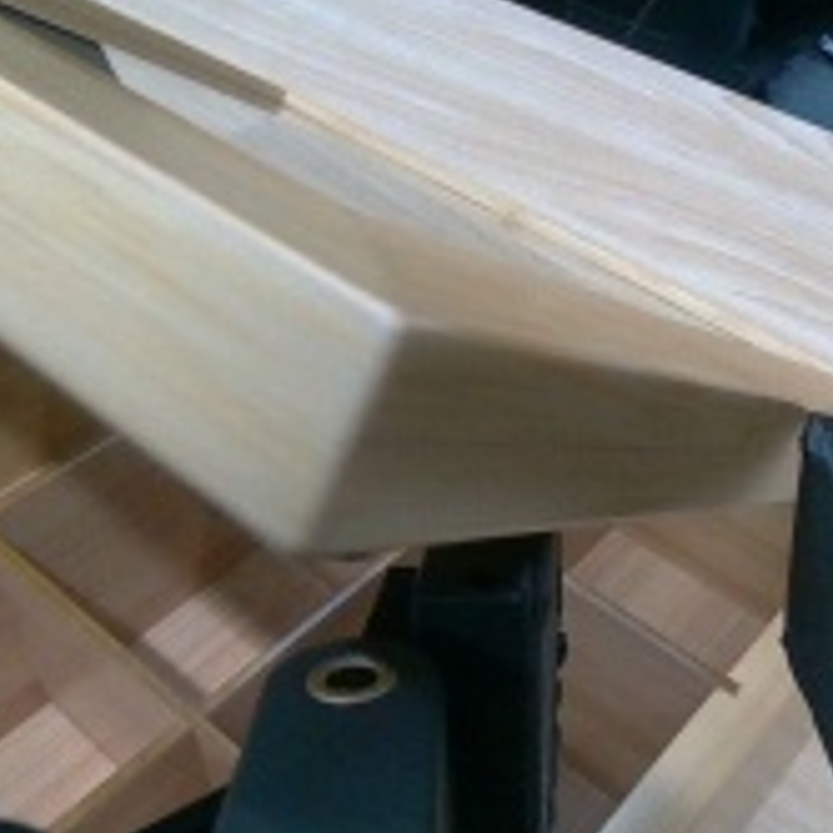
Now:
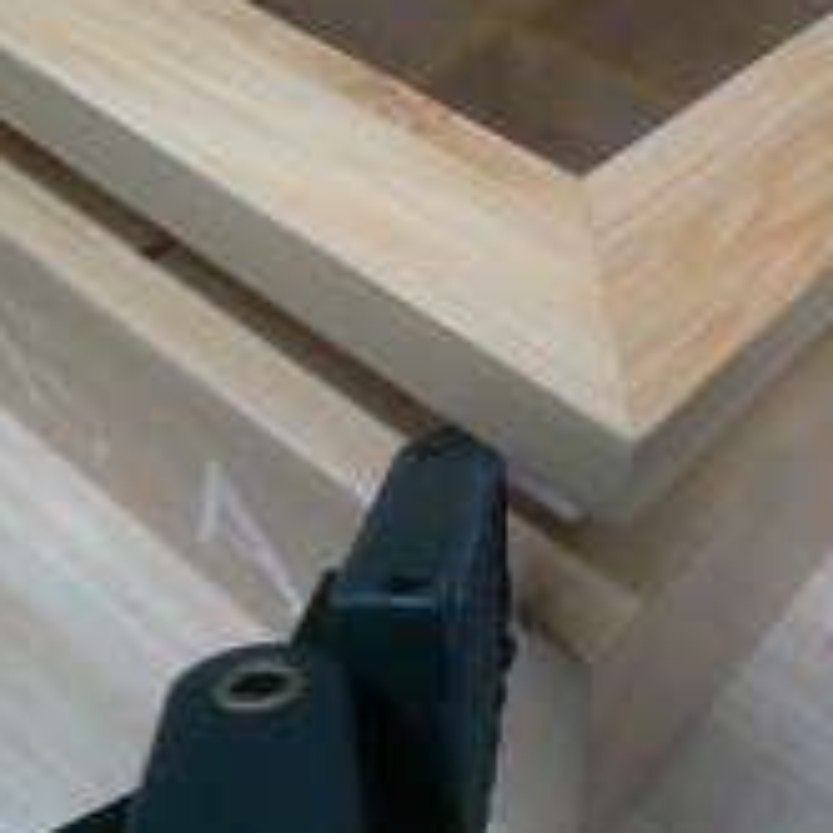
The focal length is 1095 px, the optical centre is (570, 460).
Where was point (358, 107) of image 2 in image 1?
out of view
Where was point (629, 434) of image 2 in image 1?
moved
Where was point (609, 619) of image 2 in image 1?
out of view
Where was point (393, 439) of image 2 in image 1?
out of view
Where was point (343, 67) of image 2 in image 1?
out of view
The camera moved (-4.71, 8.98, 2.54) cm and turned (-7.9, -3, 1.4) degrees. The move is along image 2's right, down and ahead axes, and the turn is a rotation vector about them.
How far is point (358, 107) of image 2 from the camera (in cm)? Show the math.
In image 1: out of view, so can't triangulate
Estimated depth ≈ 10.1 cm
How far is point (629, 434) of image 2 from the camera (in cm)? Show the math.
In image 1: it moved, so can't triangulate
Estimated depth ≈ 7.8 cm
